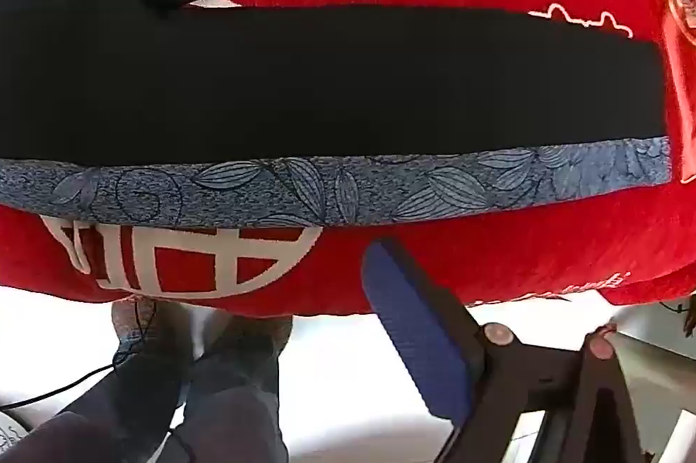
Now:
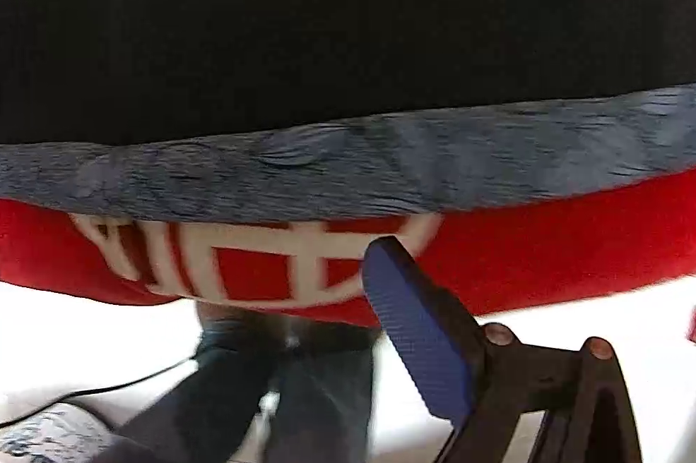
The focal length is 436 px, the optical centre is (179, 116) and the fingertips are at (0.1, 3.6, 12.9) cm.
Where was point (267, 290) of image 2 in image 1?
[195, 283]
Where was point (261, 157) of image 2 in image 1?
[199, 181]
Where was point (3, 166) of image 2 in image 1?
out of view
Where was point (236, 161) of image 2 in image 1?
[180, 183]
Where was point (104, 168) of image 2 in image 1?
[80, 182]
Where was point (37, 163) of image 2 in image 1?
[25, 175]
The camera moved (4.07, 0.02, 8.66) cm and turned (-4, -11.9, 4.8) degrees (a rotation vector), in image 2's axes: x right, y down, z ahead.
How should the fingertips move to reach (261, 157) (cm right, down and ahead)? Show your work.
Same point in image 1: (199, 181)
Lens distortion: small
With the camera's turn undone = (199, 181) rotated by (4, 11.9, -4.8) degrees = (296, 146)
Disparity in x = 296 - 261 = 35 px
Pixels from centre = 296 - 179 = 117 px
Depth = (focal length × move right - pixels from centre × move ahead) / disparity = (436 × 4.07 - 117 × 8.66) / 35 = (1774.52 - 1013.22) / 35 = 761.3 / 35 = 21.8 cm
Right of the camera = (x - centre x) × depth / focal length = (261 - 179) × 21.8 / 436 = 4.1 cm
Down from the camera = (y - centre y) × depth / focal length = (157 - 116) × 21.8 / 436 = 2.1 cm
Offset = (right, down, depth) - fingertips = (4.1, 2.1, 21.8) - (0.1, 3.6, 12.9) = (4.0, -1.5, 8.9) cm
Between the fingers? no
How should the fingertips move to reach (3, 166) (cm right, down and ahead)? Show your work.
Same point in image 1: out of view, so can't triangulate
Estimated depth ≈ 27.6 cm
Right of the camera ≈ -11.8 cm
Down from the camera ≈ 3.3 cm
Offset = (right, down, depth) - fingertips = (-11.8, 3.3, 27.6) - (0.1, 3.6, 12.9) = (-11.9, -0.3, 14.7) cm
Between the fingers? no
